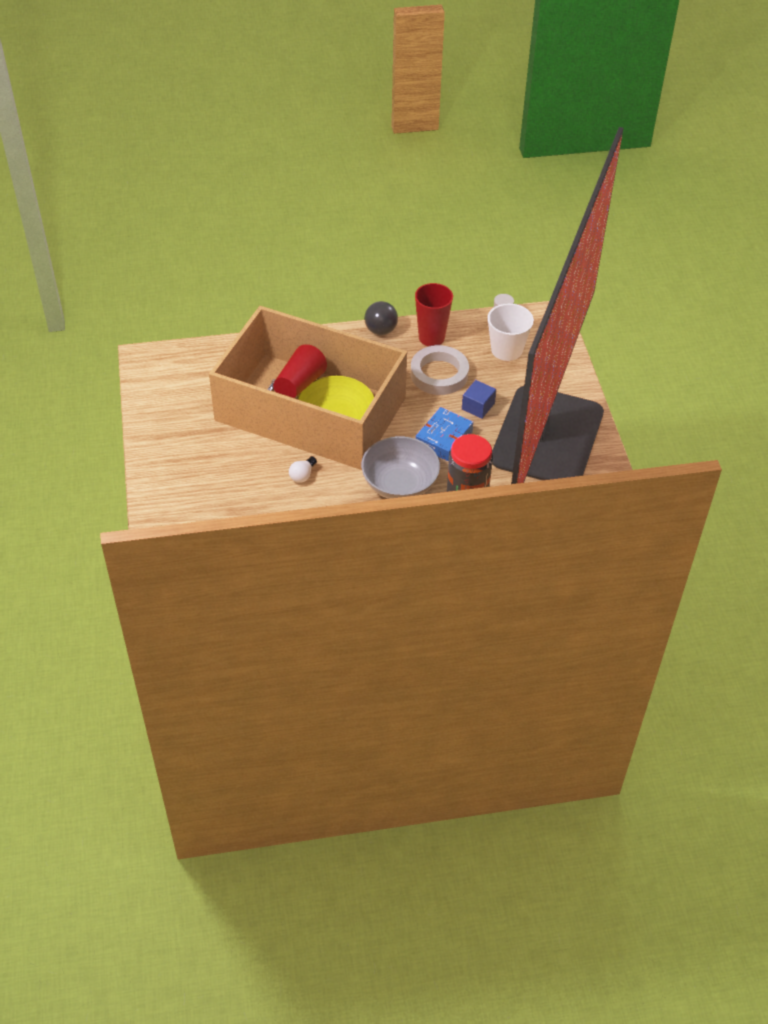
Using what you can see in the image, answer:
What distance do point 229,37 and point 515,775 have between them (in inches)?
120.79

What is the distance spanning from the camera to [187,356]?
256.5 cm

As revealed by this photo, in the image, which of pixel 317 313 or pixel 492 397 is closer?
pixel 492 397

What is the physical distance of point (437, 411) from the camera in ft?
8.004

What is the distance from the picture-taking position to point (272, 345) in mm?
2538

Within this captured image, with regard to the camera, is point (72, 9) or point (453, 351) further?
point (72, 9)

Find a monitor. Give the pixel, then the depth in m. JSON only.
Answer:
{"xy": [552, 358], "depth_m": 2.140}

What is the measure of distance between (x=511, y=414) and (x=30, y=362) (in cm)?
165.3

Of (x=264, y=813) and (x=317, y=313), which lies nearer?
(x=264, y=813)

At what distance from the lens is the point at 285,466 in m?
2.386

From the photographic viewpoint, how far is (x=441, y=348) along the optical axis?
2.554 meters

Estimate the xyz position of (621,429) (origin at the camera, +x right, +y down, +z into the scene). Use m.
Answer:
(0.619, -0.215, 3.455)

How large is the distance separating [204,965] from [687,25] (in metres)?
3.690

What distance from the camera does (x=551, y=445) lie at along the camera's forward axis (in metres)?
2.414

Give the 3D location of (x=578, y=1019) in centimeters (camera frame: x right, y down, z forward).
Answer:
(36.4, 95.0, 248.1)

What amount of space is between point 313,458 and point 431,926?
3.148 ft

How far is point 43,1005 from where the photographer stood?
97.82 inches

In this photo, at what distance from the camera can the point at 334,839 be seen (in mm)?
2707
